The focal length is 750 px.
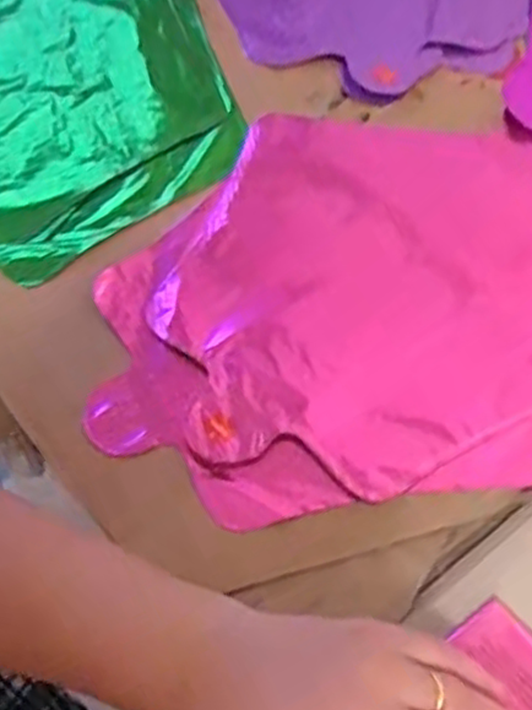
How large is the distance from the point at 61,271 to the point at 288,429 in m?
0.16

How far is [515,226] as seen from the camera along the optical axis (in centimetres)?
44.1

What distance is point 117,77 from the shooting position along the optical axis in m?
0.50

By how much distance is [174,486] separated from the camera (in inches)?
13.84

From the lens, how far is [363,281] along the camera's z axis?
42.0 cm

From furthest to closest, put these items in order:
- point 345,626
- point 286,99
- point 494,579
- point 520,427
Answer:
1. point 286,99
2. point 520,427
3. point 494,579
4. point 345,626

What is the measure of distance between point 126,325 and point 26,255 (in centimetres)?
8.2

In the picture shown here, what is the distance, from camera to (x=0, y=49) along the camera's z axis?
49.9cm

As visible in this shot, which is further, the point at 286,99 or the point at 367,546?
the point at 286,99

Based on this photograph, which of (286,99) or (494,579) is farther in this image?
(286,99)

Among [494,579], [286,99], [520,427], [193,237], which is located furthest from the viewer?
[286,99]

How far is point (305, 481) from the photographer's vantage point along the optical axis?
0.35m

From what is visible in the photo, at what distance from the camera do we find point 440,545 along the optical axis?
1.127ft

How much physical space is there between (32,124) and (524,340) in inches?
12.32

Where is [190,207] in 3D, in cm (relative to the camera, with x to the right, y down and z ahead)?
(-4.5, -8.4, 44.6)

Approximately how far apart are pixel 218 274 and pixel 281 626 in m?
0.20

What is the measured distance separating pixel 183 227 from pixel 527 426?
21.3cm

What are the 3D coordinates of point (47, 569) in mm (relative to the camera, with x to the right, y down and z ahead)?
(-86, 84, 280)

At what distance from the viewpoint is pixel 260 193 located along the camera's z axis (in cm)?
44.7

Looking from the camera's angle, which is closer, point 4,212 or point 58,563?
point 58,563

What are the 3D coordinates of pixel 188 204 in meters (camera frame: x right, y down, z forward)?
(-0.046, -0.086, 0.448)

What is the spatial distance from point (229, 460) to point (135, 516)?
0.172ft

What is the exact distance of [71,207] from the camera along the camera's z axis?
0.44 m
